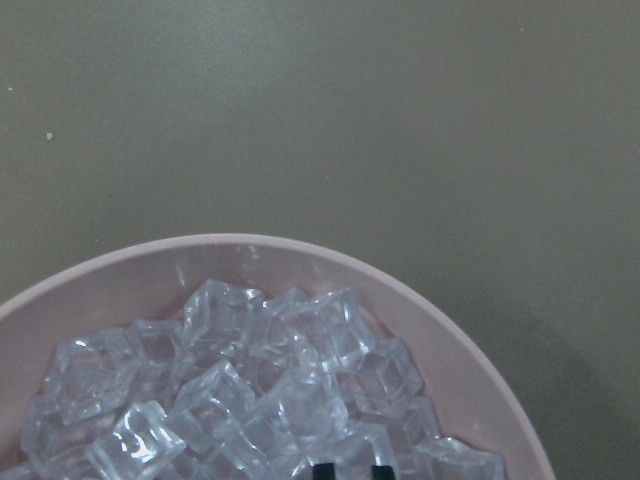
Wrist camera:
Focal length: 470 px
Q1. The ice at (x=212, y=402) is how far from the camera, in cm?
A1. 16.8cm.

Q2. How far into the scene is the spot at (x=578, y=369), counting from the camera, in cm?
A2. 26.1cm.

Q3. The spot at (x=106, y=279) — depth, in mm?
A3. 143mm.

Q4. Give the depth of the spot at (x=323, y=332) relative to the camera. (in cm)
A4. 16.8cm.

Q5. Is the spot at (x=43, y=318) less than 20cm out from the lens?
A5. Yes.

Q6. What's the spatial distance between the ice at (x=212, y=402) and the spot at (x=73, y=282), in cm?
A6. 6.5cm.

